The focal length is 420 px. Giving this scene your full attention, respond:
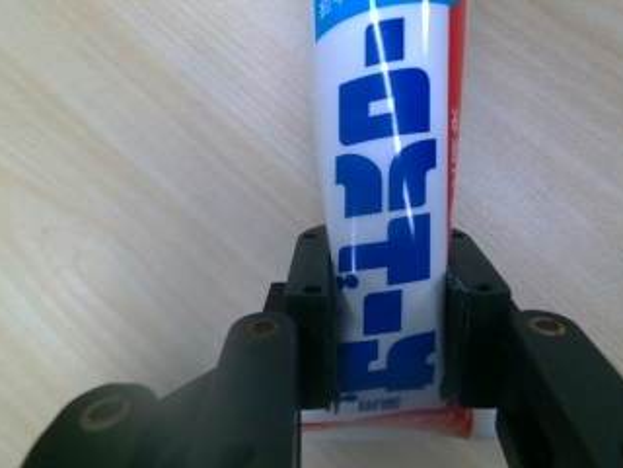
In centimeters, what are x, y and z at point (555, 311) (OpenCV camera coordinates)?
(7.1, 2.2, 11.8)

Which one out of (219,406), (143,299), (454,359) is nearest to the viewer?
(219,406)

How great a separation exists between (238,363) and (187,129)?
0.093m

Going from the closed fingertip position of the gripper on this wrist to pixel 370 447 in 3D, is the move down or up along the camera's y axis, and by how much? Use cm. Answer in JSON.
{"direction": "down", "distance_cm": 5.9}

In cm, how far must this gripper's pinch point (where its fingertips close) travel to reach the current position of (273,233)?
3.6

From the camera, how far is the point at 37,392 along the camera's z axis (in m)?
0.146

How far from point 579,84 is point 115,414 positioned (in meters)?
0.135

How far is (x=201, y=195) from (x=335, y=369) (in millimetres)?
78

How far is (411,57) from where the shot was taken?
71 mm

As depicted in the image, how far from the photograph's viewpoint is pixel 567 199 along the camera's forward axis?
116mm

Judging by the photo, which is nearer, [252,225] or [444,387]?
[444,387]

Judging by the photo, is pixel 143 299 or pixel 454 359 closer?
pixel 454 359

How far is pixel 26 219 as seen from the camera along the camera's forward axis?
0.146 m

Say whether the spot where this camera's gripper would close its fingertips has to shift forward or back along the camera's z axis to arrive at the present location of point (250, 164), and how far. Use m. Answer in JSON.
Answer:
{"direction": "forward", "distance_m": 0.021}

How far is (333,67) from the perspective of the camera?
7.6 cm

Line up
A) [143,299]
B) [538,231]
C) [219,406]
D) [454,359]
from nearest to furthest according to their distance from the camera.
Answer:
[219,406]
[454,359]
[538,231]
[143,299]

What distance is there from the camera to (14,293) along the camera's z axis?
147mm

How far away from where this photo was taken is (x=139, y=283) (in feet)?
0.458

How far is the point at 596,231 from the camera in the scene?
0.115m

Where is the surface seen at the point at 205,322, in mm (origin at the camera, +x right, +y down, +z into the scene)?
(-33, 28, 136)

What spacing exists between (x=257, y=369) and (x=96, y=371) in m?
0.107

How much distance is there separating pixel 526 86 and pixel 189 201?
10.7 cm

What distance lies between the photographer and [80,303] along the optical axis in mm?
143

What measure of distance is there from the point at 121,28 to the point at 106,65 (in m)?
0.013

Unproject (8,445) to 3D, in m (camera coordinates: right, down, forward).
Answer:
(-0.100, 0.070, 0.148)

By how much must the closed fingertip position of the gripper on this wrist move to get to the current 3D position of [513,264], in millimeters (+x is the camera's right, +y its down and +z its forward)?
(41, 2, 8)

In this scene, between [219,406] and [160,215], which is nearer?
[219,406]
